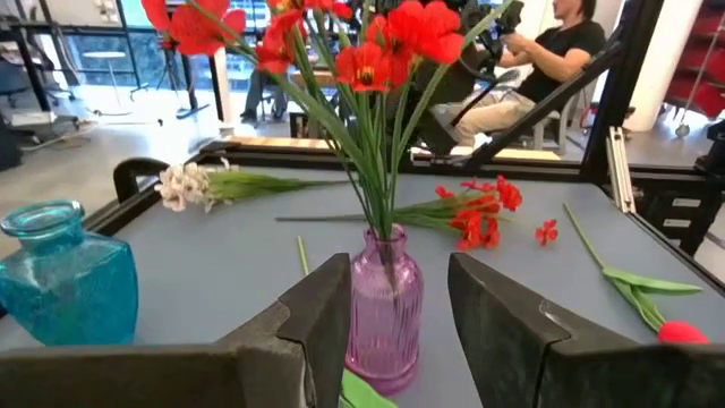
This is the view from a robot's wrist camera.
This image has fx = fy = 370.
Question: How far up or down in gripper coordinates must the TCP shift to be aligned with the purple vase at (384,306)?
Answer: 9.5 cm down.

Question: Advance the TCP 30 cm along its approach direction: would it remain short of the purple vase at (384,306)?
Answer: No.

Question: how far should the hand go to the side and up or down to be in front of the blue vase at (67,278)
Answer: 22.2 cm left, then 7.9 cm down.

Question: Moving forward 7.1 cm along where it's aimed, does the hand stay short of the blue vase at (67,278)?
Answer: Yes.

